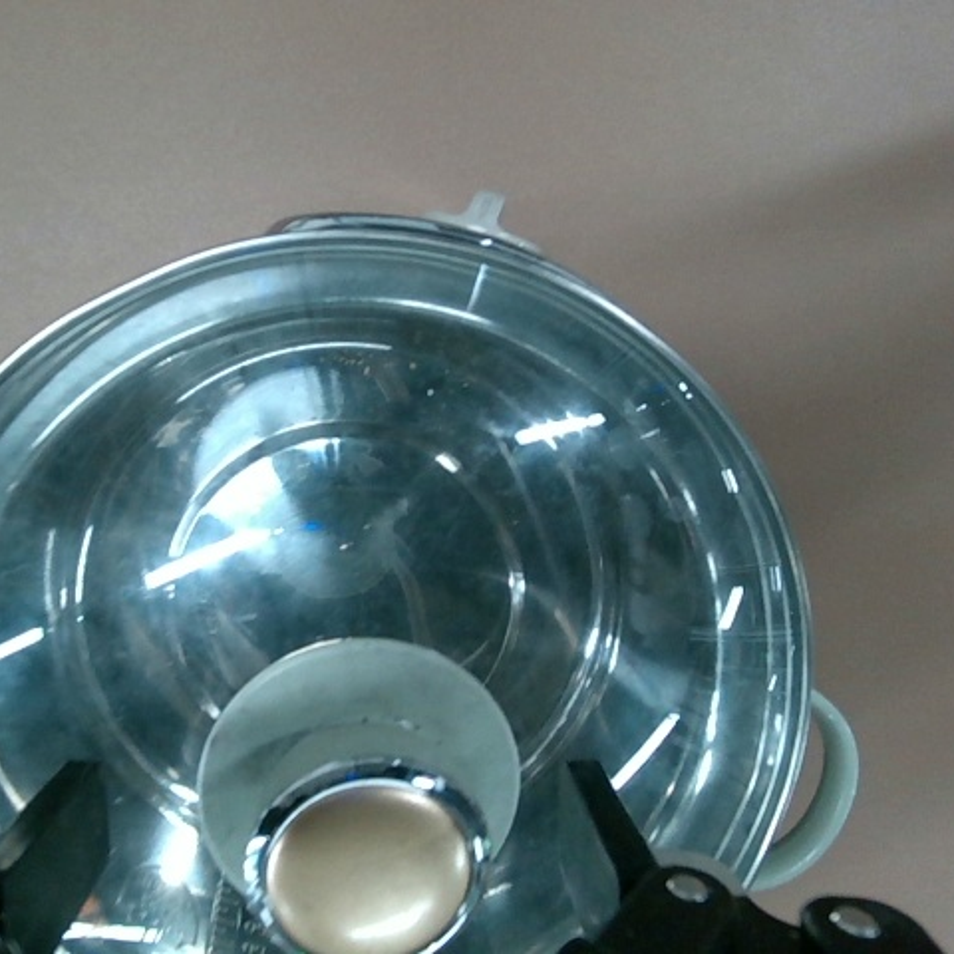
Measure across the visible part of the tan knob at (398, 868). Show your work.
Actual size ≈ 3.7 cm
Edge pixels: (267, 868), (472, 868)
Size in pixels = 472 - 267 = 205 px
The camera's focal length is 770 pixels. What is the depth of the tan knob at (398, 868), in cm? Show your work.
Depth = focal length · actual size / size in pixels = 770 · 3.7 / 205 = 13.9 cm
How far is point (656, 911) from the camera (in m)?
0.10
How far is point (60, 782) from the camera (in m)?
0.14
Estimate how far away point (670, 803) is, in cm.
23.0
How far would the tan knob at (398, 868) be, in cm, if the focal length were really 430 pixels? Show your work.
Depth = focal length · actual size / size in pixels = 430 · 3.7 / 205 = 7.8 cm
